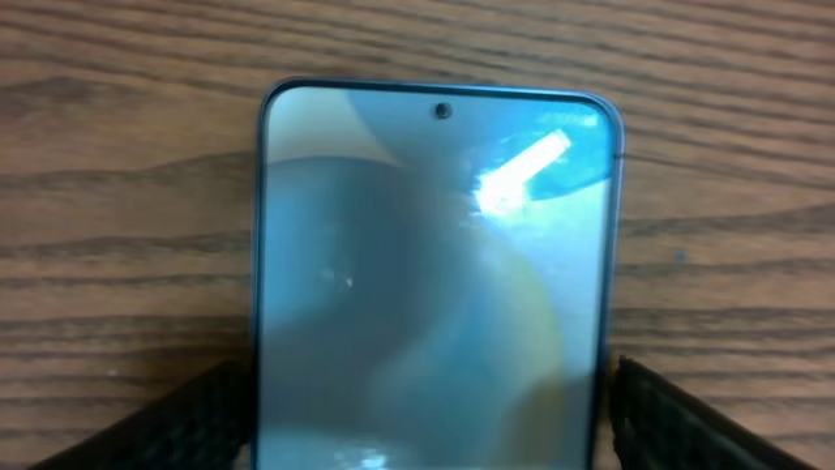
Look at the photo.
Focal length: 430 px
From the wrist camera view, how far is the phone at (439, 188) from the fingertips? A rough figure will do. Don't use digits.
Answer: four centimetres
